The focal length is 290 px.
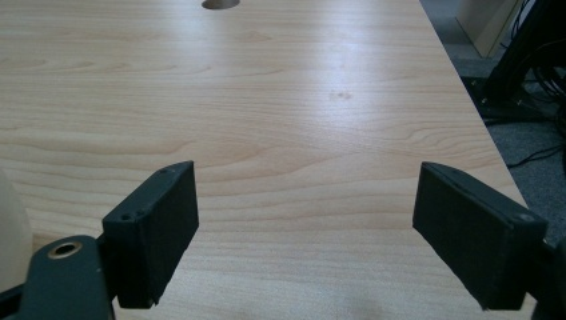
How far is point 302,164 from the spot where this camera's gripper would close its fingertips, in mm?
69

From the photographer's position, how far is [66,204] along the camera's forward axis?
0.545 ft

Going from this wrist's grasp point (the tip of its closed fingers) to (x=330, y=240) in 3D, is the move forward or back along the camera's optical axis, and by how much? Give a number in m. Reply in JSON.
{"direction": "forward", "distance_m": 0.034}

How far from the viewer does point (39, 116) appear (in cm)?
22.2

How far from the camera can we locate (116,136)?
0.204 meters

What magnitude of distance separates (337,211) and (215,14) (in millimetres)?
301

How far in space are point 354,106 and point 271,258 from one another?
0.433 ft

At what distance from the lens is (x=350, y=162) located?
18.1 centimetres

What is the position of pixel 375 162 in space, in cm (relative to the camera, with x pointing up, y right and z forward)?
(-0.1, 5.8, 18.0)

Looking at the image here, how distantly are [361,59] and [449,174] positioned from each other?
207mm

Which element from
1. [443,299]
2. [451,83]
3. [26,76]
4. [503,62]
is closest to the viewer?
[443,299]

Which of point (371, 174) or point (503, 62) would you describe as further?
point (503, 62)

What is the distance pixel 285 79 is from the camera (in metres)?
0.247

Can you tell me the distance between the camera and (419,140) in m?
0.192

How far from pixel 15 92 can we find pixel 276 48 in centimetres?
23.1

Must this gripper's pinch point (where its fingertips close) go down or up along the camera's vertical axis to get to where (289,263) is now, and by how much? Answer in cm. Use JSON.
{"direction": "down", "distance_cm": 4.3}

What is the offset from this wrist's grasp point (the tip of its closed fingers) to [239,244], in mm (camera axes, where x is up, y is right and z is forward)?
(-36, -30, 34)

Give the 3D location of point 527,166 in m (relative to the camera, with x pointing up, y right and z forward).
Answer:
(-0.023, 0.892, 1.045)

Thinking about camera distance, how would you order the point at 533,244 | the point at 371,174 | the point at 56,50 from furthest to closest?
the point at 56,50 → the point at 371,174 → the point at 533,244

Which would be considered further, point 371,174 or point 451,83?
point 451,83

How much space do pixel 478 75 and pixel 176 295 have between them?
5.711 ft

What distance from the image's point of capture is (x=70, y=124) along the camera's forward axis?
0.704 feet

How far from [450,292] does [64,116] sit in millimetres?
275

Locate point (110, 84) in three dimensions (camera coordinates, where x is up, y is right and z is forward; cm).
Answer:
(6.5, -14.9, 25.0)

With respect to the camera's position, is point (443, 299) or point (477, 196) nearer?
point (477, 196)

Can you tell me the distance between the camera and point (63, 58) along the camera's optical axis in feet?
0.938

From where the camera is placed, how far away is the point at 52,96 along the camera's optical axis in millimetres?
240
